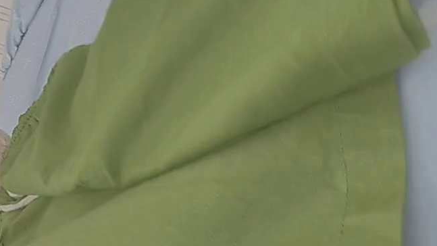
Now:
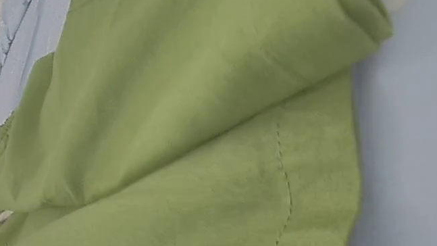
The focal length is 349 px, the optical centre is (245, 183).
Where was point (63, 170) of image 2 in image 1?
[108, 155]
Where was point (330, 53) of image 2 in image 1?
[382, 59]
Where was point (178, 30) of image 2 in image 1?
[234, 30]
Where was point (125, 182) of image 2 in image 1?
[178, 165]
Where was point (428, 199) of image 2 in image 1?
out of view
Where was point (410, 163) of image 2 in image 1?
out of view
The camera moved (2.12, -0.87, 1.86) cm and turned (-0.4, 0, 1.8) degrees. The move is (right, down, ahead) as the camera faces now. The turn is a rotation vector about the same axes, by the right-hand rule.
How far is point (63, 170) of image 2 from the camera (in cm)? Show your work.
In image 1: (108, 155)
Lens distortion: too large to triangulate
Depth ≈ 19.4 cm
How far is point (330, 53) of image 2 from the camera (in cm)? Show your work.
In image 1: (382, 59)
Lens distortion: too large to triangulate
Depth ≈ 8.9 cm
